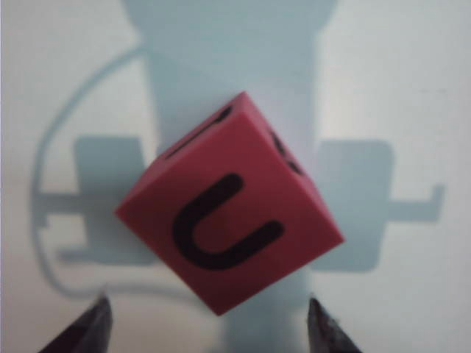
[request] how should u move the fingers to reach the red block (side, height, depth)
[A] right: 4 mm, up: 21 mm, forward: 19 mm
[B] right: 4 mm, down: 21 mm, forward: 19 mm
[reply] A
